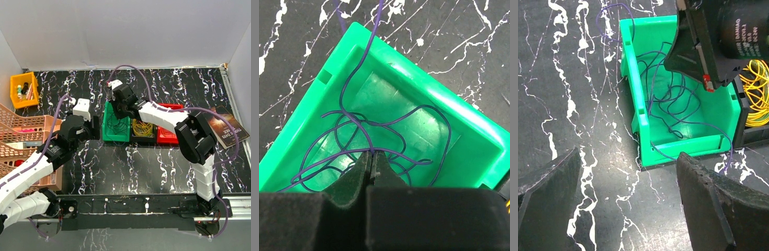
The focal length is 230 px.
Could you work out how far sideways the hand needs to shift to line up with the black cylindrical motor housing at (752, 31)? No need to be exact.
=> 3 inches to the right or so.
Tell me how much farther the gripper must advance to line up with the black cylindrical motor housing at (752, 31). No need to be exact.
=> It's 3 inches.
